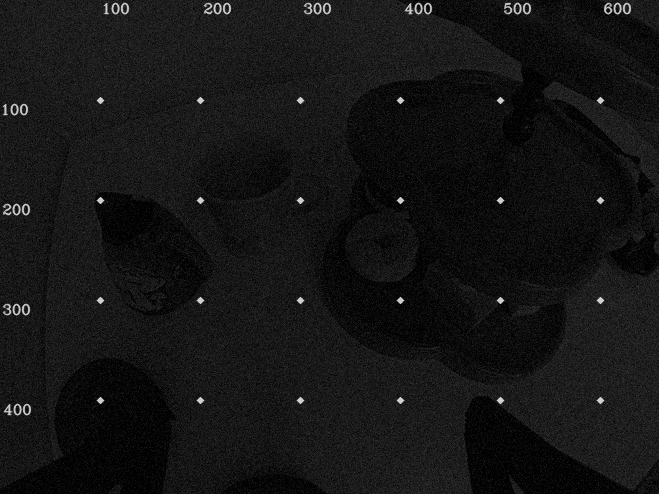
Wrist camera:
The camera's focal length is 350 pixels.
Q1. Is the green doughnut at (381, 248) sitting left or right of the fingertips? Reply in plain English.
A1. I'm going with right.

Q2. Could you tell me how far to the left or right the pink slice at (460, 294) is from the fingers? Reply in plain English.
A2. Maybe 4.7 inches to the right.

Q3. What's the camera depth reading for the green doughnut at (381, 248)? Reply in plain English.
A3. About 12.4 inches.

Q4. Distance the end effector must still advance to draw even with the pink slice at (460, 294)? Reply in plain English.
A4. It's 6.7 inches.

